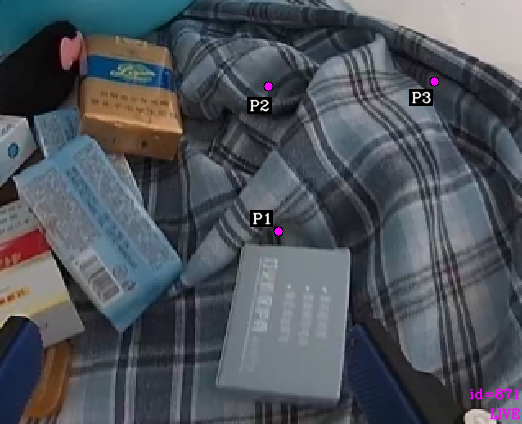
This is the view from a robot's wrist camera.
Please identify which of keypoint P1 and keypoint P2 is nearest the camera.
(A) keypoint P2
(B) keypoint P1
(B) keypoint P1
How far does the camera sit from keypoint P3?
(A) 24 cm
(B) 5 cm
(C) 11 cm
(A) 24 cm
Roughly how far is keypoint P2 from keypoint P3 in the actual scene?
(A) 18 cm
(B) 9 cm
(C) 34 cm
(B) 9 cm
